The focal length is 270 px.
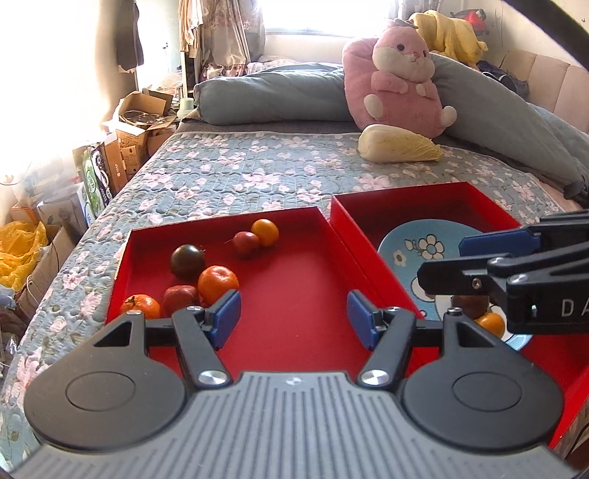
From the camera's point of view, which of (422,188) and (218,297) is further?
(422,188)

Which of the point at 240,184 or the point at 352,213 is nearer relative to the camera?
the point at 352,213

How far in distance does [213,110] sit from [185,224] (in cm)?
53.8

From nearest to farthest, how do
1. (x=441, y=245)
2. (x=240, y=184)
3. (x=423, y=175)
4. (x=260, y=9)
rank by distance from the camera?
(x=441, y=245) < (x=240, y=184) < (x=423, y=175) < (x=260, y=9)

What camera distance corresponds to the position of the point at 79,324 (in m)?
0.21

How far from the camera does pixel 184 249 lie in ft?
0.88

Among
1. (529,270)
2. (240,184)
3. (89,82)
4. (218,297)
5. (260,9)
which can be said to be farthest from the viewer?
(260,9)

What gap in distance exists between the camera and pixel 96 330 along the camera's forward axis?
0.673 feet

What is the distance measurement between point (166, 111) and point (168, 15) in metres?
1.54

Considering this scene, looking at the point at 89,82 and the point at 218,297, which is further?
the point at 89,82

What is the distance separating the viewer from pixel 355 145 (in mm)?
630

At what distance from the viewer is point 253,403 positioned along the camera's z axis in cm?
4.9

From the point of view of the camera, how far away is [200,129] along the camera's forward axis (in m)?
0.71

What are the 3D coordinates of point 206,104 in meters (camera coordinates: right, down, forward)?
(-0.259, -0.370, 0.713)

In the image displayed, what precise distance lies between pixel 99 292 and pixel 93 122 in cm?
175.2

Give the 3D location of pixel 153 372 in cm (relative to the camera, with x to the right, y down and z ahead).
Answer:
(-3.6, 3.5, 5.6)

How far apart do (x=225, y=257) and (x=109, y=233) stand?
195 millimetres

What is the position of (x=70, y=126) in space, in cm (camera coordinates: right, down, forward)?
(-131.4, -61.5, 111.3)

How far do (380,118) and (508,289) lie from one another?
64.9 cm

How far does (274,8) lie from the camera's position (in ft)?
5.92

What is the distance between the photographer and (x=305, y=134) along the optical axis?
0.69m

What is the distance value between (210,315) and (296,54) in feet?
8.14

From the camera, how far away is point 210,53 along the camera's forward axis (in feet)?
6.18
